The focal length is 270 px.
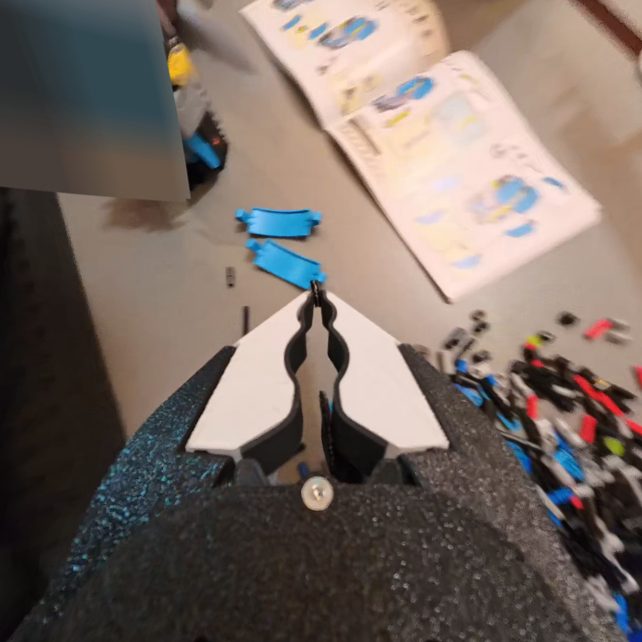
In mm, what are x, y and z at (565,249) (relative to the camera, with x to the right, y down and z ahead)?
(180, -52, 198)

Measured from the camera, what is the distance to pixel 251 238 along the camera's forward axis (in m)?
0.231

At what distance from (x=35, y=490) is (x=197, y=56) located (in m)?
0.409

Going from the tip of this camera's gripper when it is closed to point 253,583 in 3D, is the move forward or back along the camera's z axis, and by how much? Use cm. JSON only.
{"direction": "back", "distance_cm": 11.1}

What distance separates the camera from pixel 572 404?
17.4 cm

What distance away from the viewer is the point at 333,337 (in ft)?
0.337

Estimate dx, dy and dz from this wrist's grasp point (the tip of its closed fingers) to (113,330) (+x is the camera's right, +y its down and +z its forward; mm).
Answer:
(-176, 23, 77)

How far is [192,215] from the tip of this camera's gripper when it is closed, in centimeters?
16.7

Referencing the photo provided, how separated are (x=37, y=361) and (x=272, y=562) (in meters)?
0.271

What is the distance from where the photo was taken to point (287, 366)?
0.086 meters

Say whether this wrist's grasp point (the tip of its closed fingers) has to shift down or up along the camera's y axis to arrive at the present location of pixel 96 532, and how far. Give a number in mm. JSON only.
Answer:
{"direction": "down", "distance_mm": 54}

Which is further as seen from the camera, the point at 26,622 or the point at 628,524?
the point at 628,524

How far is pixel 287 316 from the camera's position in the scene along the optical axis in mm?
110

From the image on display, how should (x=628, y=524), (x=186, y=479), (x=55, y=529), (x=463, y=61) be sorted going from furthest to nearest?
(x=463, y=61) → (x=55, y=529) → (x=628, y=524) → (x=186, y=479)

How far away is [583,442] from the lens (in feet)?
0.551

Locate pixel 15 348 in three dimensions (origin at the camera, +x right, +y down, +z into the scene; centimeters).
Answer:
(-24.3, 2.2, 21.4)

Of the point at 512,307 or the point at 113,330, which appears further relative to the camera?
the point at 113,330

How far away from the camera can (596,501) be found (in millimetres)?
163

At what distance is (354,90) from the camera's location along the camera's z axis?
0.233m

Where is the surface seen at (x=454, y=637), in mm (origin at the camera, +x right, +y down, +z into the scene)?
(18, 43, 36)

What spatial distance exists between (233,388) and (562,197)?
0.267 m

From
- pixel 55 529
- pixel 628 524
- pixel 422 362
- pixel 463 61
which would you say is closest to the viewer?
pixel 422 362

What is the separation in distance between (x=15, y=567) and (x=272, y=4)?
1.703 ft

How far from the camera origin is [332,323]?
0.106 meters

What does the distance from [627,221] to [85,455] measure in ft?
1.404

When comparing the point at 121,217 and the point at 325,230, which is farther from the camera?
the point at 121,217

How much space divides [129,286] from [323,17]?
0.307 meters
